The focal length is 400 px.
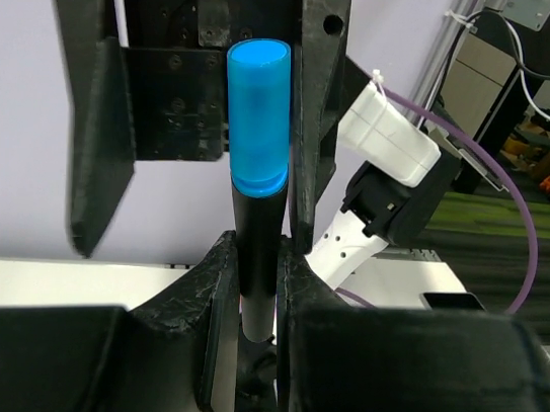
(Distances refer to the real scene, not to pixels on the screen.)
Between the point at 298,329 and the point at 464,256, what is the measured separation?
282.2 cm

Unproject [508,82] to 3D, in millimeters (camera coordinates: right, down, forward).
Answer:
(1717, -908, 2872)

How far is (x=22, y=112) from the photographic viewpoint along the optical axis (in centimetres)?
59.2

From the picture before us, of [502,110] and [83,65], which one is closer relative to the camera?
[83,65]

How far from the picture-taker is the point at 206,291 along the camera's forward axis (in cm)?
9.1

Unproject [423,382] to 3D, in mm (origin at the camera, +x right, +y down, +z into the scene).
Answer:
(12, 14, 31)

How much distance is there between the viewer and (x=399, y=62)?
64.2 centimetres

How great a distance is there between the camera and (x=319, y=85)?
0.133 metres

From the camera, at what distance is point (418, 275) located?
0.943m

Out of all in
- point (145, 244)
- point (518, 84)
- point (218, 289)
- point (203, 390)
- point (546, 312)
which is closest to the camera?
point (203, 390)

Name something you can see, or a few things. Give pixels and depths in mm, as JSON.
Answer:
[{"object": "marker", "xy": [256, 247], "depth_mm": 125}, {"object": "bright blue cap", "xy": [258, 116], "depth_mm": 97}]

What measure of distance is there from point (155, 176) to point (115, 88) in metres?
0.576

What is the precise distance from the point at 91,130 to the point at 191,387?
0.300 feet

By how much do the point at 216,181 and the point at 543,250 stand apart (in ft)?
9.908

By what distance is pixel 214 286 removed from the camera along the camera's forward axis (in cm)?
9.3

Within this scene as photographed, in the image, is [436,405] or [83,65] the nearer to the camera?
[436,405]

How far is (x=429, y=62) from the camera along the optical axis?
651 mm

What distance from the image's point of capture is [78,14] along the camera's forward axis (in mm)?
132
